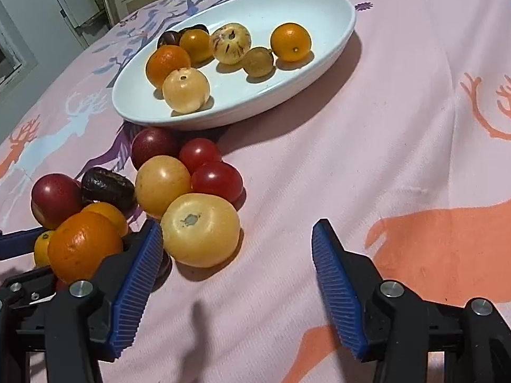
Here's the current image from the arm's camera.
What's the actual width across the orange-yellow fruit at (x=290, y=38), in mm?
35 mm

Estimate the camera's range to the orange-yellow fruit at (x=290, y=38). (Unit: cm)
26.1 cm

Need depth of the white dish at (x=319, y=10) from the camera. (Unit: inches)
12.9 in

